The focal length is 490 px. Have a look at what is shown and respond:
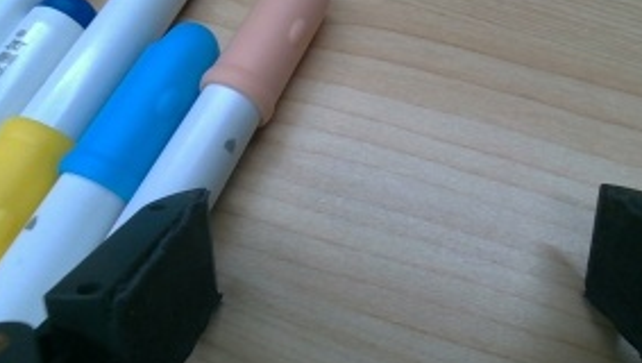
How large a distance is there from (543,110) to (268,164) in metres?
0.070

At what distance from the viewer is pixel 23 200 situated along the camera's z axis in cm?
10.4

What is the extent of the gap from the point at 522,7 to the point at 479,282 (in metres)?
0.083

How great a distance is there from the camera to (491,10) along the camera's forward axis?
0.450ft

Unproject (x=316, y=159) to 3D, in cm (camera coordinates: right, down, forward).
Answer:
(-0.1, -0.5, 11.8)

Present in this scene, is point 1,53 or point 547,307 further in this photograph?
point 1,53

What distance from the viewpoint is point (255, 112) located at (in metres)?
0.114

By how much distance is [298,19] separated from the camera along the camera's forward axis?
0.390 feet

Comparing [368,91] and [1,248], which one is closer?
[1,248]

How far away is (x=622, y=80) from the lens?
0.123 metres

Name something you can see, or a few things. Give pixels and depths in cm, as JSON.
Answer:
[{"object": "peach-capped marker", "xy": [250, 87], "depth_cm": 11.1}]

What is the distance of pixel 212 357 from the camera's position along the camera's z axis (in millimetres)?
98

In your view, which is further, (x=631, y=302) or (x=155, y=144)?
(x=155, y=144)

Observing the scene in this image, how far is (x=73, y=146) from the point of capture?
4.31 inches

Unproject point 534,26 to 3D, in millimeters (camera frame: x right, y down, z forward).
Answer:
(60, -44, 133)

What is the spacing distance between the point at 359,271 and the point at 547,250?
4.1 centimetres

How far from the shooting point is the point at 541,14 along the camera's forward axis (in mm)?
135

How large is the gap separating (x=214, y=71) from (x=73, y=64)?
1.26 inches
